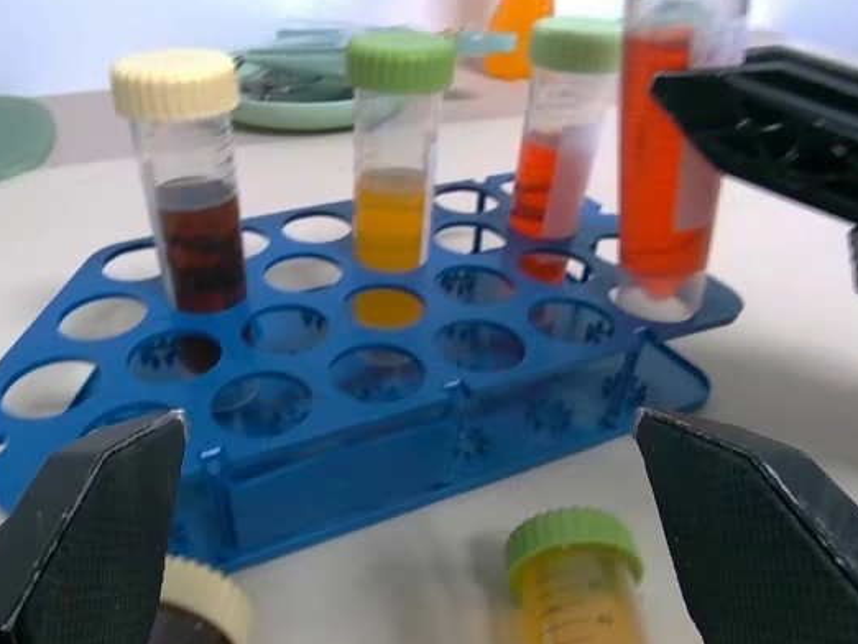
What's the distance to the green cap at (393, 61) from the camera position? -> It's 0.191m away.
Could a parallel gripper set to 0.05m close around the cream cap at (166, 84)? -> yes
Depth reading at the yellow test tube at (572, 561)? -> 0.162m from the camera.
